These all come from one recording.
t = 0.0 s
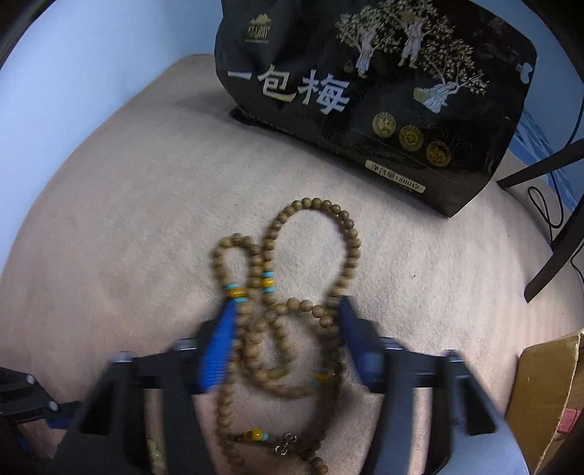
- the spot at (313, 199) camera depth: 13.7 centimeters
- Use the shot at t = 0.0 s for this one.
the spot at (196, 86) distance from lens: 23.6 centimeters
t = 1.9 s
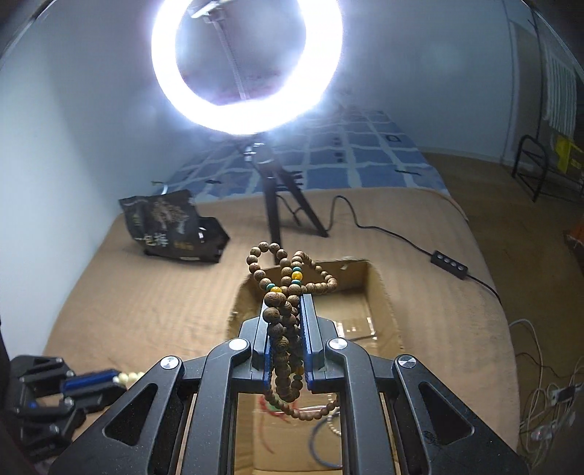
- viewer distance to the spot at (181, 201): 33.6 centimeters
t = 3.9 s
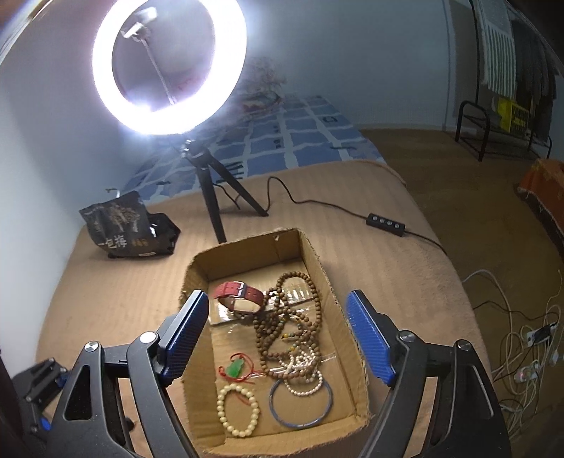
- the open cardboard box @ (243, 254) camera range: 31.2 centimeters
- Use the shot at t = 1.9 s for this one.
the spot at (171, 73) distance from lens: 21.5 centimeters
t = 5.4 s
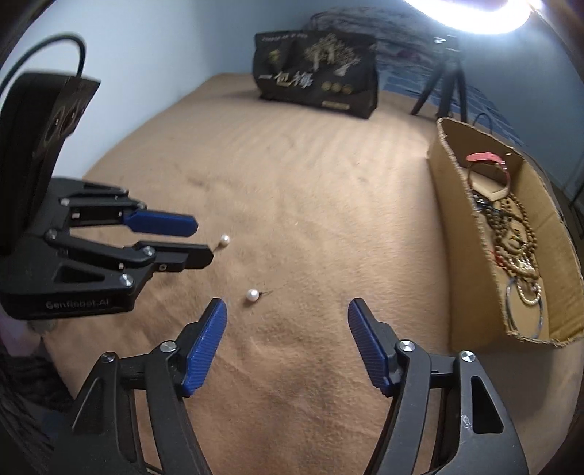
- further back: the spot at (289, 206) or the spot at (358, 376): the spot at (289, 206)
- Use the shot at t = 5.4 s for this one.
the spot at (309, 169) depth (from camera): 24.0 centimeters
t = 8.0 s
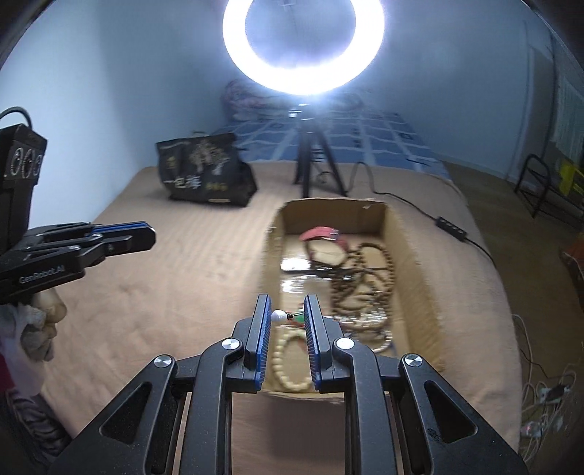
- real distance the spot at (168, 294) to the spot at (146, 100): 72.5 centimeters
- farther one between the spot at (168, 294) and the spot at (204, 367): the spot at (168, 294)
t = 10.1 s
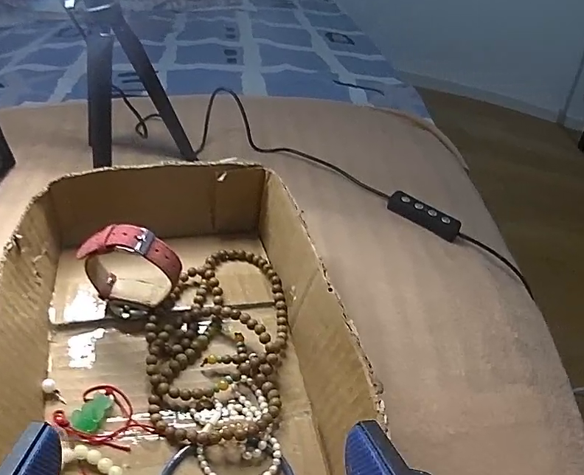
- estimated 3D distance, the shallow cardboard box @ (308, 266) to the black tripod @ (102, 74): 23.0 centimeters
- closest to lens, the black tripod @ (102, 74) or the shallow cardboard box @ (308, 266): the shallow cardboard box
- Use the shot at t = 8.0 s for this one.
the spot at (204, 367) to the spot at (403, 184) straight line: 54.0 centimeters
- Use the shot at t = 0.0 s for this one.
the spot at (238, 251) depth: 12.2 centimeters
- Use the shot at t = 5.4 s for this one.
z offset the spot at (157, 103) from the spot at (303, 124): 11.6 centimeters
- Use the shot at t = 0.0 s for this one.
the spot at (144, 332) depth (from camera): 10.1 centimeters
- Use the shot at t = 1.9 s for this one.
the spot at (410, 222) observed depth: 39.3 centimeters
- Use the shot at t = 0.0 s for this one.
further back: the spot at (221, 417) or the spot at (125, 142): the spot at (125, 142)
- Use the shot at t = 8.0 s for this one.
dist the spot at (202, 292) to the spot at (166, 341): 9.0 centimeters
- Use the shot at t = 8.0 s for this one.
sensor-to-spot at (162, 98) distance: 63.8 centimeters
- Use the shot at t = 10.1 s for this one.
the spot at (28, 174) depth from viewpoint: 39.8 centimeters
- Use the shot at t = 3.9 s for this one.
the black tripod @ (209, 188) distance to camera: 33.2 centimeters
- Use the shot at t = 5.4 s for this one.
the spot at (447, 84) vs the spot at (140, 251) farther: the spot at (447, 84)
